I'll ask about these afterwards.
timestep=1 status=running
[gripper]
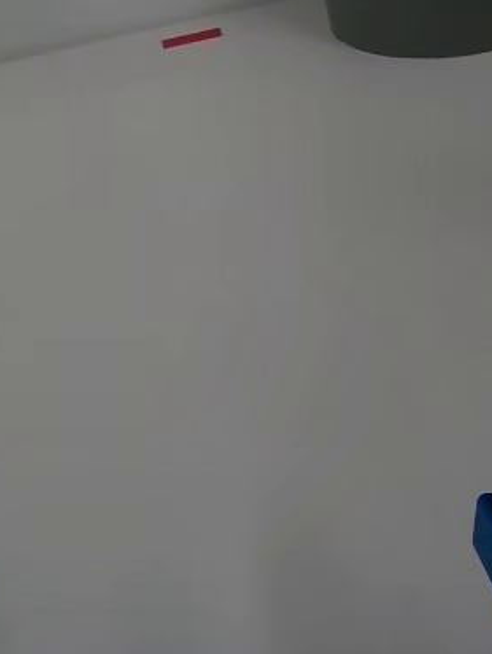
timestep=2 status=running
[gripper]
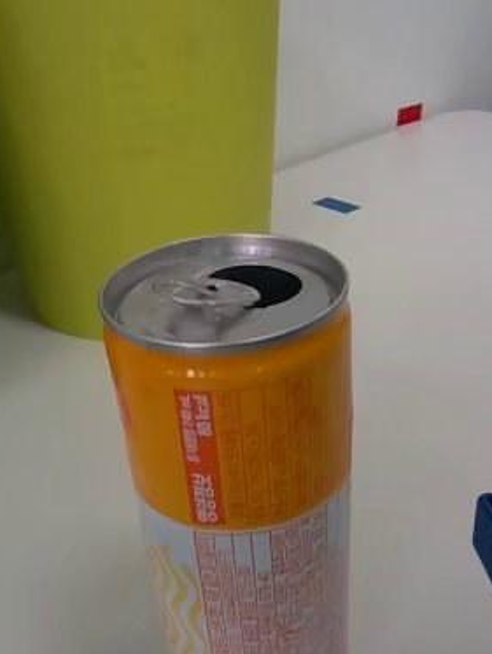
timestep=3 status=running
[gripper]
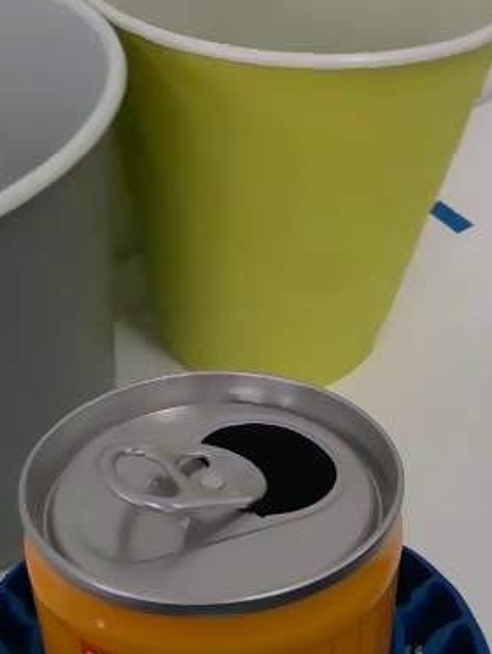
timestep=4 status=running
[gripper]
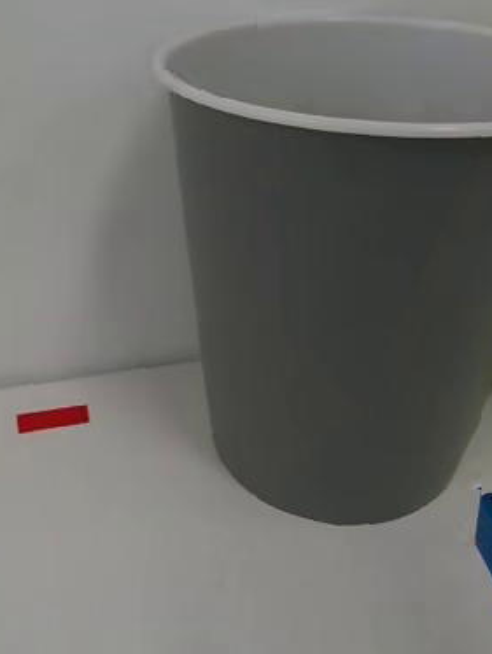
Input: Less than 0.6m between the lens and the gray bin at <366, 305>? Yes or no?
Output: Yes.
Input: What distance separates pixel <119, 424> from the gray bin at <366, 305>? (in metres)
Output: ~0.217m.
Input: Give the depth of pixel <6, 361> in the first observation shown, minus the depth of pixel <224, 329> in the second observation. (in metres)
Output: 0.148m.
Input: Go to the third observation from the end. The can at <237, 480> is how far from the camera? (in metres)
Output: ~0.137m.
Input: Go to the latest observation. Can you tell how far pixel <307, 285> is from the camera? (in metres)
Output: ~0.288m.
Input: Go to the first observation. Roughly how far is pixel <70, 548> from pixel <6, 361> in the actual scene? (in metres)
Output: ~0.098m.
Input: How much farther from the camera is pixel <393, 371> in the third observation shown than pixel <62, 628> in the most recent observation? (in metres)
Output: 0.120m.
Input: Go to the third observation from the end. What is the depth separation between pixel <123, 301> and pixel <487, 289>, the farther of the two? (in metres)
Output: ~0.275m.
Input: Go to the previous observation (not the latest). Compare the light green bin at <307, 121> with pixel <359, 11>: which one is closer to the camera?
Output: The light green bin at <307, 121>.
